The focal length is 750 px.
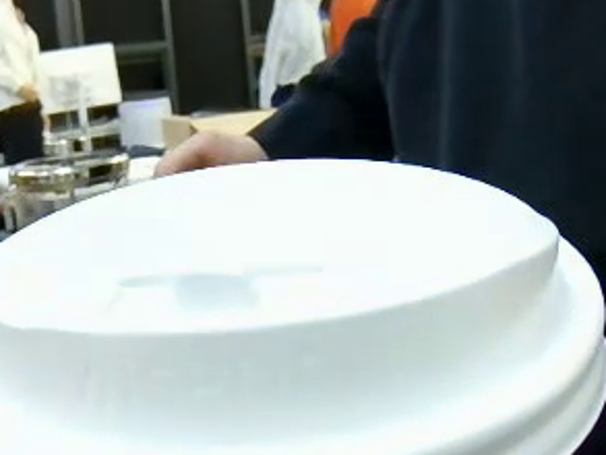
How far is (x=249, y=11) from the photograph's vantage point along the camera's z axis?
667.4 cm

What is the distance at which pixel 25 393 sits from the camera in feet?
0.227

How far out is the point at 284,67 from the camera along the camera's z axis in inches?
142.61

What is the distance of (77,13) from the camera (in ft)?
18.996

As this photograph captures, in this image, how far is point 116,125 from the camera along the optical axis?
501.6 cm

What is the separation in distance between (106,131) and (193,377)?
16.770 ft

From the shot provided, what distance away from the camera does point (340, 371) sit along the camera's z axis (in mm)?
64

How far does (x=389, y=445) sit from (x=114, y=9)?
6.361 metres

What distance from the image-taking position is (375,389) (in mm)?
65

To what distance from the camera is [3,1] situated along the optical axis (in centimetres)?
384.7

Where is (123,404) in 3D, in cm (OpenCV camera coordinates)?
(-1.6, 1.6, 6.5)

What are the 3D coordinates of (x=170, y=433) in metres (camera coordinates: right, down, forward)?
(-0.012, 0.018, 0.064)

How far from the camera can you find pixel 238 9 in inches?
260.82

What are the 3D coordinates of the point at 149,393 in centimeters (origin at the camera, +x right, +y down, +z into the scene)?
(-1.3, 1.4, 6.4)
